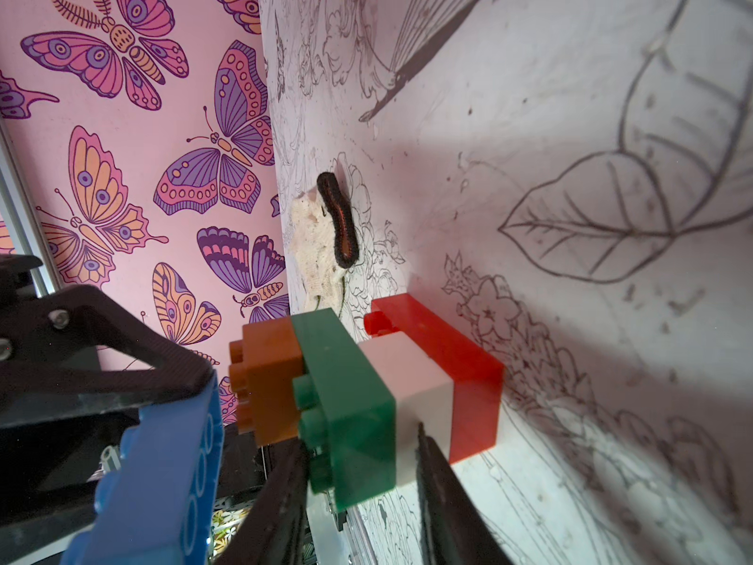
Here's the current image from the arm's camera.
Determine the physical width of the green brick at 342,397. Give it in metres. 0.026 metres.
